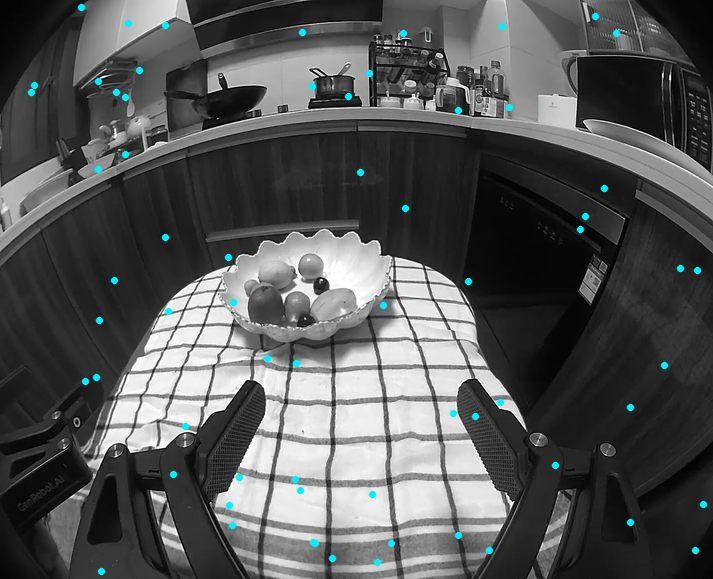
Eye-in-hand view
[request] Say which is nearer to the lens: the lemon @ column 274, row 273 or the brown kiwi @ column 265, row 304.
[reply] It's the brown kiwi.
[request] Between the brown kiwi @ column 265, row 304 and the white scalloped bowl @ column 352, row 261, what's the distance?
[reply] About 20.6 cm.
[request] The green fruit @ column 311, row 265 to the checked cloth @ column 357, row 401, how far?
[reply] About 26.8 cm apart.
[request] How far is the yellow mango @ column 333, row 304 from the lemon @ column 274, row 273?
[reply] Around 13.1 cm, point to point.
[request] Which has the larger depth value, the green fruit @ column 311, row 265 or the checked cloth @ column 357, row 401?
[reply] That's the green fruit.
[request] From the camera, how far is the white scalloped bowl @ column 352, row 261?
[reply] Roughly 51.9 cm.
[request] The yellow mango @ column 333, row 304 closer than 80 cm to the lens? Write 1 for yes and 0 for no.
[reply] 1
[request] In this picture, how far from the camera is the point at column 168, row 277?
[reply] Approximately 100.1 cm.
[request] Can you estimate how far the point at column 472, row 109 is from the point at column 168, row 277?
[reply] roughly 147.8 cm
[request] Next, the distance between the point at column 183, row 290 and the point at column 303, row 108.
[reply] It's about 111.7 cm.
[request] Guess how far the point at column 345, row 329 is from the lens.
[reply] I'd say 41.8 cm.
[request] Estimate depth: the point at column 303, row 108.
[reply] About 109.0 cm from the camera.
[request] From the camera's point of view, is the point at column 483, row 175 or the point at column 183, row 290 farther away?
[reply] The point at column 483, row 175, I'd say.
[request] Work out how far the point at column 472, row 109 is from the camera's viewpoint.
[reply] Maybe 83.5 cm.
